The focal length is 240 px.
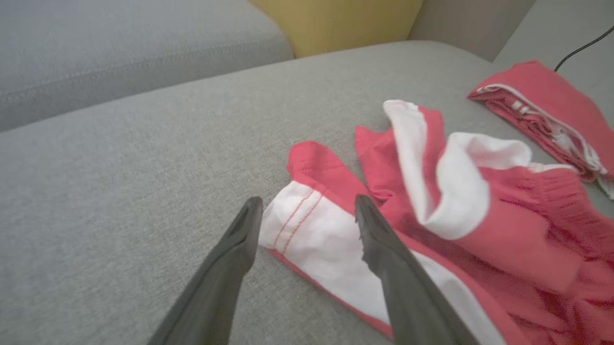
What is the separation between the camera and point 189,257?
0.12m

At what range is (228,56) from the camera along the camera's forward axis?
1.264ft

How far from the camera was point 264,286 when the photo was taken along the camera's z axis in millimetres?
119

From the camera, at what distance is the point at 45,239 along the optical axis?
11.8 cm

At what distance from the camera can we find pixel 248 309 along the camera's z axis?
4.41 inches

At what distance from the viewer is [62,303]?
0.10 metres

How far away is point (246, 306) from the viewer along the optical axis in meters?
0.11

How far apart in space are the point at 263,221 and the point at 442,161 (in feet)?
0.31

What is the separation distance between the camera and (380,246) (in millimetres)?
79

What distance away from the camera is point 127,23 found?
33.0 cm

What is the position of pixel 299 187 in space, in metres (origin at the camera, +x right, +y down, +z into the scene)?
(-0.004, 0.002, 0.115)

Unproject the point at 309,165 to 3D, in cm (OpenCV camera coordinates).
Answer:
(0.1, -1.0, 13.7)

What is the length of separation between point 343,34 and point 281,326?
0.51m

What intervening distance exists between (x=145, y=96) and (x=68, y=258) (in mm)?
162

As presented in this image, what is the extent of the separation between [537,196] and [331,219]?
0.11 m

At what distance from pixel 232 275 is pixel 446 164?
0.11 m

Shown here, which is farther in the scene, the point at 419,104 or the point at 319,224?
the point at 419,104

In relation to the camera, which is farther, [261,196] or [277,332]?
[261,196]

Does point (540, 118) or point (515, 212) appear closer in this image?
point (515, 212)

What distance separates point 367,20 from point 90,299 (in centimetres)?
56.5

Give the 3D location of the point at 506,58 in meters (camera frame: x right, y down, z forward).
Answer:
(0.581, -0.362, 0.651)

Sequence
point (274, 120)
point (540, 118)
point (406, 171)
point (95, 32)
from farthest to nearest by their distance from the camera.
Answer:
point (95, 32), point (540, 118), point (274, 120), point (406, 171)

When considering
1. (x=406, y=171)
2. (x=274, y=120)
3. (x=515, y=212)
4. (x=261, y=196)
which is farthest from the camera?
(x=274, y=120)
